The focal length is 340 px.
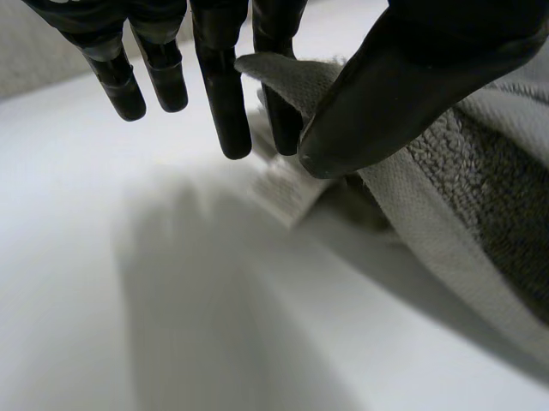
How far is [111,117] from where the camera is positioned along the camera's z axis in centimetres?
35.9

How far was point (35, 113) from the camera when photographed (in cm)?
42.0

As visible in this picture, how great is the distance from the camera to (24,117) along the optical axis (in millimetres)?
416

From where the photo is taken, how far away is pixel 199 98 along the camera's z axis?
361mm

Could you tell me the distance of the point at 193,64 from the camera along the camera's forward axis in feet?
1.560

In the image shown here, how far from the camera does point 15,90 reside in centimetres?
51.8

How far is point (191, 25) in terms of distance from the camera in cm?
59.8
